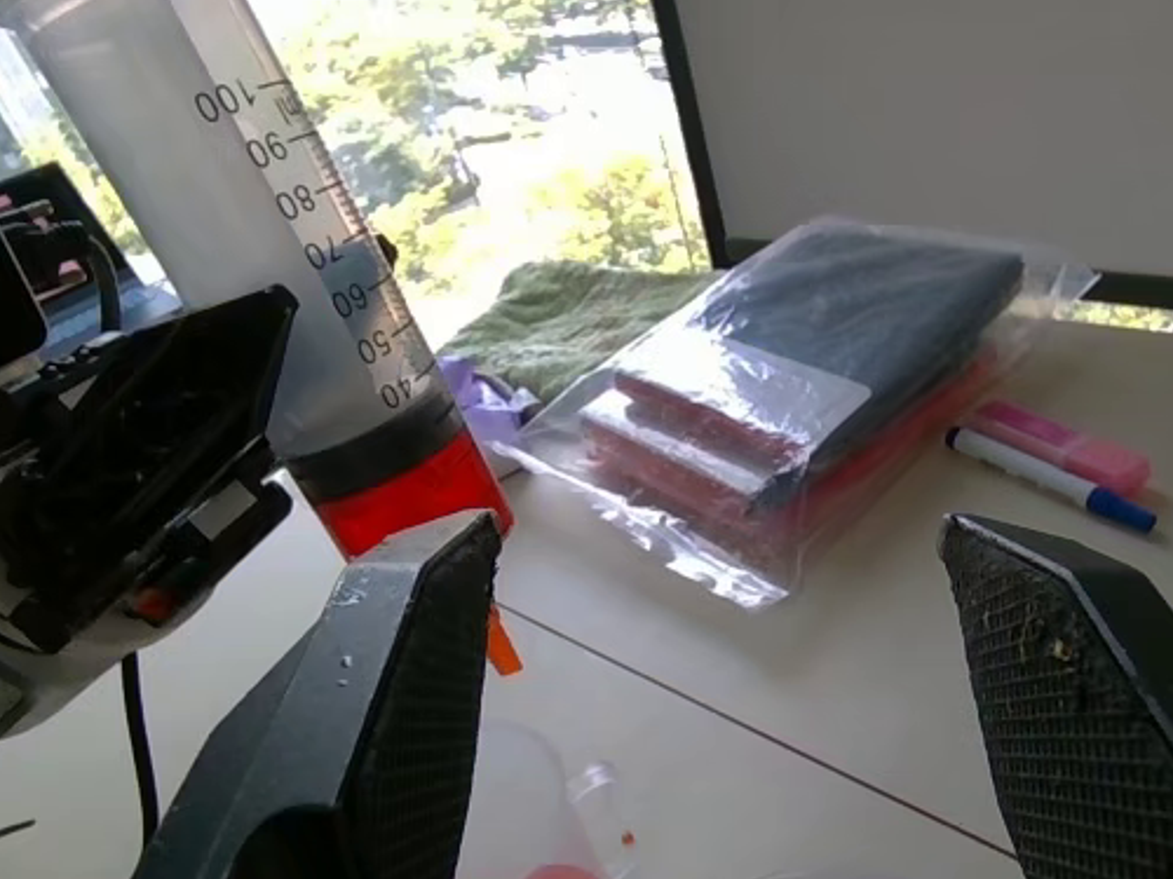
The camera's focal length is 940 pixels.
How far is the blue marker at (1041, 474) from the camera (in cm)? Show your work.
Actual span ≈ 12.1 cm
Endpoints: (948, 432), (1156, 526)
Span in pixels = √((1156 - 948)² + (526 - 432)²) = 228 px
Distance = focal length × actual span / span in pixels = 940 × 12.1 / 228 = 49.9 cm
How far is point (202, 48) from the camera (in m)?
0.165
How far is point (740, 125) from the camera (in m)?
0.979
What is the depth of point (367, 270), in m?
0.180
